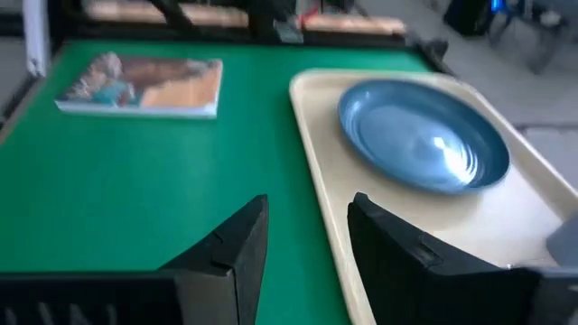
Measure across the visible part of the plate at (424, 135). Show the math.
Real span ~ 24.4 cm
Edge pixels: (339, 104), (506, 170)
Apparent span = sqrt((506 - 339)**2 + (170 - 104)**2) = 180 px
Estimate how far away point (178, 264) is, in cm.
6.0
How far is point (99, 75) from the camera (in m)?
0.47
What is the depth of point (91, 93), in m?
0.44
